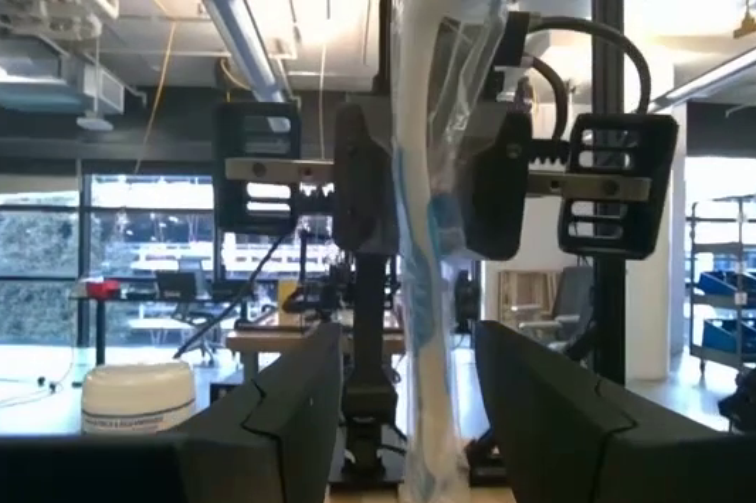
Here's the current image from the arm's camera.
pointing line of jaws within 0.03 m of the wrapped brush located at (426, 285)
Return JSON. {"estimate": true}
